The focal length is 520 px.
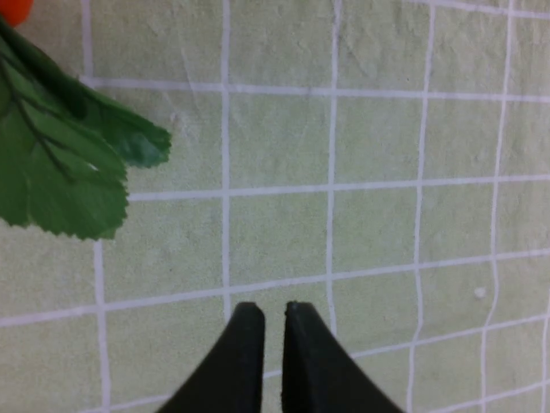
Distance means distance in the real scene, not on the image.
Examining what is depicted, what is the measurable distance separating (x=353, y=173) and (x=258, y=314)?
12.9 cm

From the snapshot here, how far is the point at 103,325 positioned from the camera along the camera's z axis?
0.187 meters

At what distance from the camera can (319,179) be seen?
218 millimetres

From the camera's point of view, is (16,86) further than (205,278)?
No

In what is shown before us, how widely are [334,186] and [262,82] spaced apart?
0.054m

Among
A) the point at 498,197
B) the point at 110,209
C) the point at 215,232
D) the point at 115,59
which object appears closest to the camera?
the point at 110,209

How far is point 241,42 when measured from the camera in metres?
0.194

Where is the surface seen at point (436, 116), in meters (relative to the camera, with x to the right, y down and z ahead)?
(0.075, -0.041, 0.241)

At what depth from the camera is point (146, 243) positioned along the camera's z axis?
0.190 metres

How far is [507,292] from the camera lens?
0.280 m

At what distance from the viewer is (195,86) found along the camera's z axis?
0.189 meters

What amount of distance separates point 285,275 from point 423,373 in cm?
9.8

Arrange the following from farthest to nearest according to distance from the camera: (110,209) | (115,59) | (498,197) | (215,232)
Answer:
(498,197) > (215,232) > (115,59) > (110,209)

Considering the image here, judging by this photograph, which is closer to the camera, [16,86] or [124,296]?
[16,86]

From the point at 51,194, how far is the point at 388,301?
0.168m

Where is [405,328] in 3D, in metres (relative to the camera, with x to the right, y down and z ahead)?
(0.063, 0.059, 0.252)

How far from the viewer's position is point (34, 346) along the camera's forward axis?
0.177 metres

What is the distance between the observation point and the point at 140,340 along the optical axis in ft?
0.637

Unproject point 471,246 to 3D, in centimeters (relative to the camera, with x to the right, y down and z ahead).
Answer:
(9.9, 2.0, 26.3)

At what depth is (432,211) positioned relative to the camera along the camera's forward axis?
24.9 centimetres

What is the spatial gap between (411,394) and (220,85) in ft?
0.582

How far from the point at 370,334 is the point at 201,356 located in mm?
83

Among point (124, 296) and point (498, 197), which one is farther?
point (498, 197)
